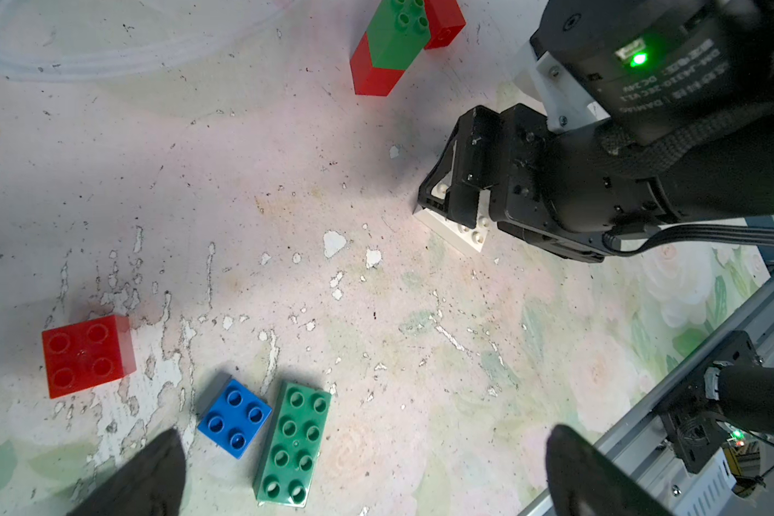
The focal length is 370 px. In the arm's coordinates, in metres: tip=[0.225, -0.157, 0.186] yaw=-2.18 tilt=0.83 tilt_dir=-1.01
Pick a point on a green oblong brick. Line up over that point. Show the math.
Green oblong brick: pixel (396, 32)
Going straight down, the gripper lands at: (262, 371)
Gap right in the picture ≈ 0.067 m
Gap up in the picture ≈ 0.220 m
Picture right, in the arm's axes = (cos(yaw), sin(yaw)) = (cos(-2.18), sin(-2.18)) = (-0.572, -0.820)
Picture up, in the arm's axes = (-sin(yaw), cos(yaw)) = (0.820, -0.572)
Move = gap right · picture right + gap up · picture up = 0.067 · (-0.572, -0.820) + 0.220 · (0.820, -0.572) = (0.142, -0.181) m
New position = tip + move = (0.225, -0.157) + (0.142, -0.181) = (0.367, -0.338) m
Distance to move = √(0.142² + (-0.181)²) = 0.230 m
Already lined up (within 0.02 m)? 0.230 ≥ 0.02, so no
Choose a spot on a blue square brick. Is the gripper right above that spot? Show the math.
Blue square brick: pixel (236, 415)
Going straight down, the gripper lands at: (262, 371)
Gap right in the picture ≈ -0.017 m
Gap up in the picture ≈ -0.021 m
Picture right, in the arm's axes = (cos(yaw), sin(yaw)) = (cos(-2.18), sin(-2.18)) = (-0.572, -0.820)
Picture up, in the arm's axes = (-sin(yaw), cos(yaw)) = (0.820, -0.572)
Move = gap right · picture right + gap up · picture up = -0.017 · (-0.572, -0.820) + (-0.021) · (0.820, -0.572) = (-0.007, 0.026) m
New position = tip + move = (0.225, -0.157) + (-0.007, 0.026) = (0.218, -0.131) m
Distance to move = √((-0.007)² + 0.026²) = 0.027 m
Lined up (within 0.02 m)? 0.027 ≥ 0.02, so no
